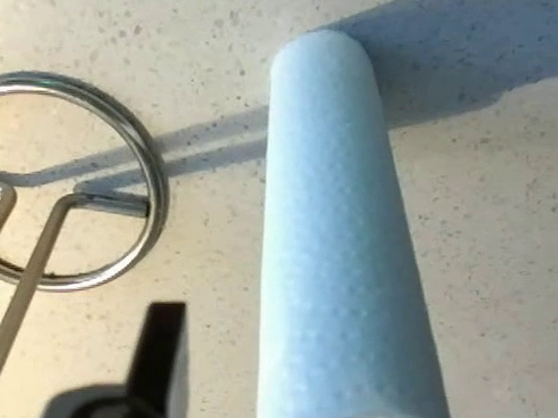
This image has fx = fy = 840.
<question>What's the length of the vector from the point at [135, 384] to the point at [530, 232], in centimetres? Roughly is fine. Reply in plain English.</question>
<answer>I'd say 41 cm.</answer>
<question>Can you see whether the point at [472, 240] or the point at [135, 384] is farther from the camera? Reply in plain English.</question>
<answer>The point at [472, 240] is the more distant one.</answer>
<question>So how far is the point at [461, 204] from the point at [207, 350], in centimetres? Roughly is fine. Reply in plain English.</question>
<answer>Estimated: 19 cm.</answer>
<question>Does the camera see the point at [523, 157] at a greater distance than the point at [207, 350]? (yes/no)</question>
<answer>no</answer>
<question>Depth estimate for the point at [530, 232], please. Give it in centimetres. Roughly is fine. Reply in plain English.</question>
<answer>Roughly 49 cm from the viewpoint.</answer>
<question>What depth would a depth sensor at the camera report for the point at [461, 204], in centimetres? Roughly is fine. Reply in plain English.</question>
<answer>The depth is 49 cm.</answer>
<question>What's the range from the camera to the point at [201, 43], in centimetres? Roughly is fine. Reply in plain English.</question>
<answer>The point at [201, 43] sits about 44 cm away.</answer>
